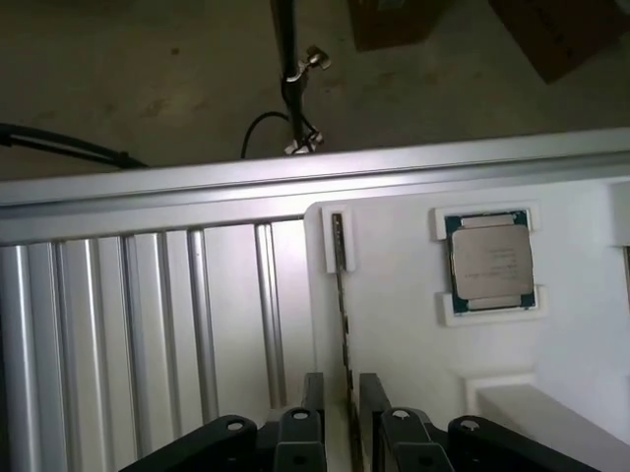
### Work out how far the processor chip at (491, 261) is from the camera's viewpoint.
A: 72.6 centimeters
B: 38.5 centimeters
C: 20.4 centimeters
C

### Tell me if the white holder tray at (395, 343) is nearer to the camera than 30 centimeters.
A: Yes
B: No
A

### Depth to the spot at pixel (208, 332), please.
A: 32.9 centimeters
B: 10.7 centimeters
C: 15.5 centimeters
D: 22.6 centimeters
D

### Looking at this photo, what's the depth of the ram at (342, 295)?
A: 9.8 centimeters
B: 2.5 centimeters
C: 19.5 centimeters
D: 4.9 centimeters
C

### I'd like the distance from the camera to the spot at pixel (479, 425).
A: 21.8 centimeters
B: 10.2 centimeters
B

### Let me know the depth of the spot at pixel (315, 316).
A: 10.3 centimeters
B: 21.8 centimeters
B

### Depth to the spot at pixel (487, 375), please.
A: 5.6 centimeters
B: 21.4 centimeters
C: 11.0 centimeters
B

